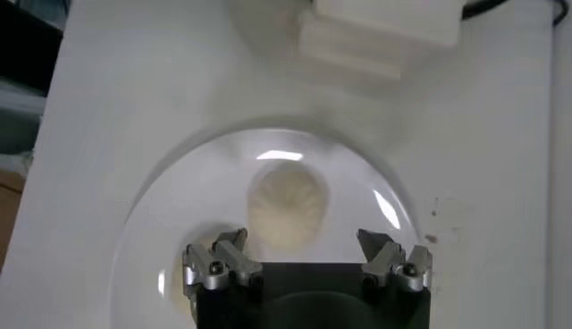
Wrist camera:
Of pixel (307, 286) and pixel (337, 159), which lies nearer to the camera?

pixel (307, 286)

Say the depth of pixel (272, 195).

approx. 0.290 metres

In three-dimensional space, how far apart are pixel (94, 312) and the plate at (156, 223)?

approx. 0.098 metres

In this picture, how far from the camera is pixel (231, 40)?

approx. 0.311 metres

